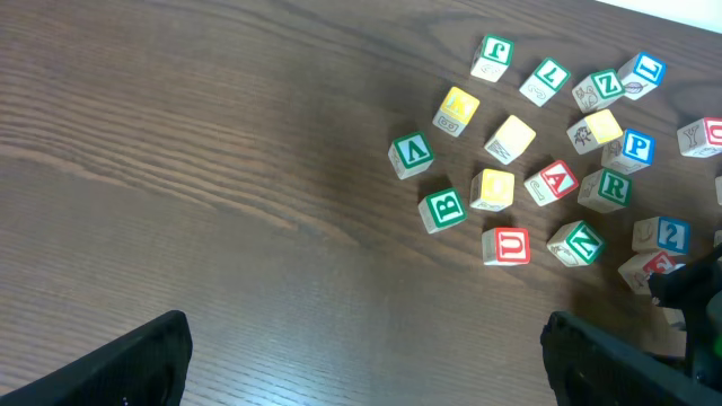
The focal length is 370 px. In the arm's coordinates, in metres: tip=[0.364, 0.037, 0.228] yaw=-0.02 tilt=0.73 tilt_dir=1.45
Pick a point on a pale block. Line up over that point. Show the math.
Pale block: at (508, 144)
Spot straight below the gripper: (335, 313)
Offset right in the image: about 0.155 m
Offset up in the image: about 0.154 m
Image right, in the arm's axes = (cos(yaw), sin(yaw)) = (cos(-0.02), sin(-0.02)) = (1.000, -0.020)
Image up, in the arm's axes = (-sin(yaw), cos(yaw)) = (0.020, 1.000)
Move = offset right * image right + offset up * image up = 0.155 * (1.000, -0.020) + 0.154 * (0.020, 1.000) = (0.158, 0.151) m
Target = tip + move = (0.364, 0.037) + (0.158, 0.151) = (0.522, 0.188) m
Length of the move = sqrt(0.158^2 + 0.151^2) = 0.219 m
Lined up to begin with (within 0.02 m)? 0.219 >= 0.02, so no
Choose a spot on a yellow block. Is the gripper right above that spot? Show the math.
Yellow block: at (459, 105)
Spot straight below the gripper: (335, 313)
Offset right in the image: about 0.110 m
Offset up in the image: about 0.191 m
Image right, in the arm's axes = (cos(yaw), sin(yaw)) = (cos(-0.02), sin(-0.02)) = (1.000, -0.020)
Image up, in the arm's axes = (-sin(yaw), cos(yaw)) = (0.020, 1.000)
Move = offset right * image right + offset up * image up = 0.110 * (1.000, -0.020) + 0.191 * (0.020, 1.000) = (0.114, 0.189) m
Target = tip + move = (0.364, 0.037) + (0.114, 0.189) = (0.478, 0.226) m
Length of the move = sqrt(0.114^2 + 0.189^2) = 0.221 m
Lined up (within 0.02 m)? 0.221 >= 0.02, so no
